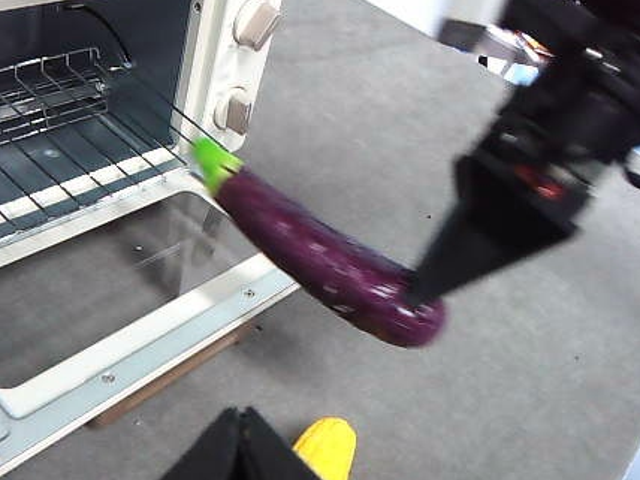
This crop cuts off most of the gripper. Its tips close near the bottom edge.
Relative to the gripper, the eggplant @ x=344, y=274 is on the right.
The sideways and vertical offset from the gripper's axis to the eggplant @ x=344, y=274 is 0.056m right and 0.048m down.
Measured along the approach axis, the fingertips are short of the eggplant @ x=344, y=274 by 0.242m.
